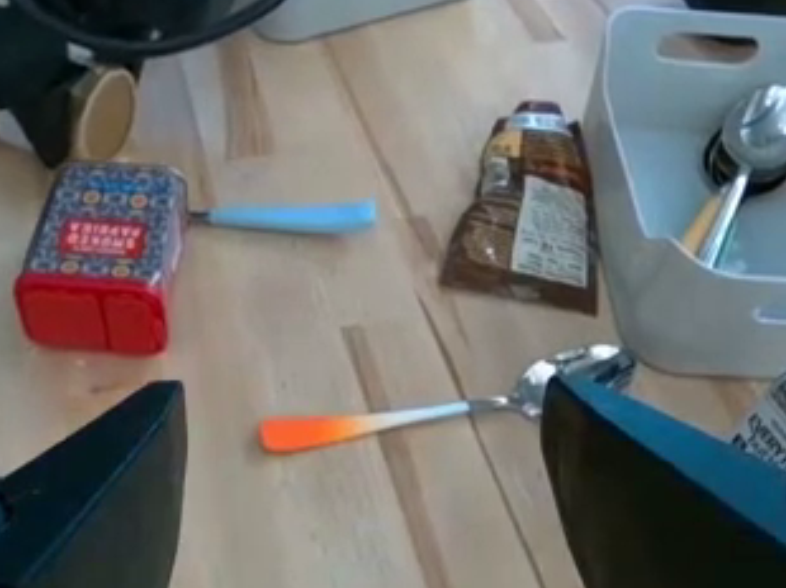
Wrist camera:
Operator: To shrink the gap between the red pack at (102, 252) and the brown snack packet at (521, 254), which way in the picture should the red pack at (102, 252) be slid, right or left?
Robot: right
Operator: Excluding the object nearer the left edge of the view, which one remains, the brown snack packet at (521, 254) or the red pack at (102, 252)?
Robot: the brown snack packet
